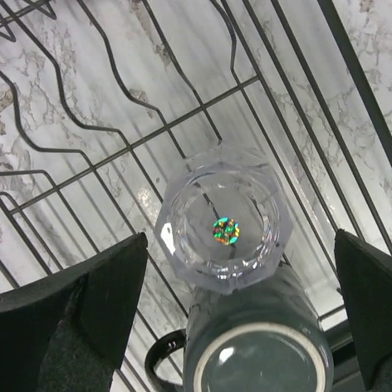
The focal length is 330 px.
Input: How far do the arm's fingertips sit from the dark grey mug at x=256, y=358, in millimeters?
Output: roughly 69 millimeters
